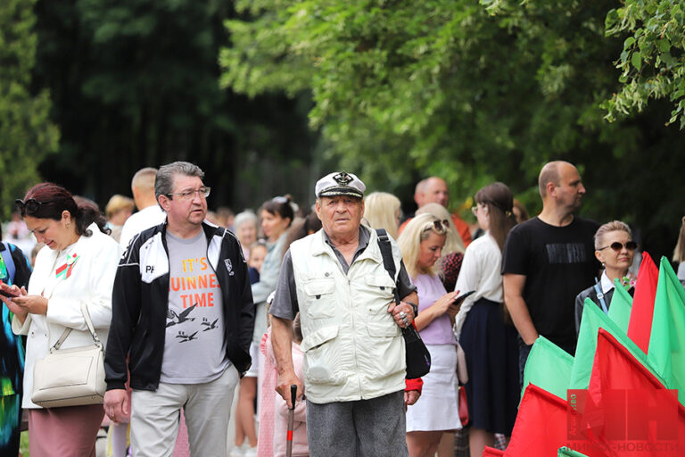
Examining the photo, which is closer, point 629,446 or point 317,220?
point 629,446

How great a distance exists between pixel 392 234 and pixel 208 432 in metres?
4.22

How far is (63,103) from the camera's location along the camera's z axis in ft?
224

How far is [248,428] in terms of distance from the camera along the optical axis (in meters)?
19.4

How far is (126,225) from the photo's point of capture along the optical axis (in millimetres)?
14930

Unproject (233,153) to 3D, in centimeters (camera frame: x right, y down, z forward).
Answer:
(-369, -251, 6925)

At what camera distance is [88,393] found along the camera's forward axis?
38.0ft

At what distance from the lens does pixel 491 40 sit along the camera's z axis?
69.7 ft

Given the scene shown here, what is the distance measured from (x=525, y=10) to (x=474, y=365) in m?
4.17

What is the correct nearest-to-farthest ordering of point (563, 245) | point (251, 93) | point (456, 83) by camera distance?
point (563, 245) → point (456, 83) → point (251, 93)

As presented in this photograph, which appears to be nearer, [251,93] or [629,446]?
[629,446]

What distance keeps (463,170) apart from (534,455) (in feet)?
63.3

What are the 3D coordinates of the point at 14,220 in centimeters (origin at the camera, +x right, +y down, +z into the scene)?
(-778, -20, 4866)

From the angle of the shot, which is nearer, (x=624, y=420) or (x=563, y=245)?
(x=624, y=420)

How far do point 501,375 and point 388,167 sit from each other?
27.5 m

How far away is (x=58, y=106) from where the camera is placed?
67.9 m

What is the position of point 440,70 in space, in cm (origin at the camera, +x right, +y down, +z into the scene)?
(105, -171, 2209)

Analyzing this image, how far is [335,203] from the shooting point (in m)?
10.9

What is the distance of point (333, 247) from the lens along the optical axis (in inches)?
430

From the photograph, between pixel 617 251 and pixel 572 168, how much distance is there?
144cm

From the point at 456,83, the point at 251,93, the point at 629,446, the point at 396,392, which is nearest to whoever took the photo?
the point at 629,446

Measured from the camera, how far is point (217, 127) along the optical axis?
64312 millimetres

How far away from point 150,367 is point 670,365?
2942mm
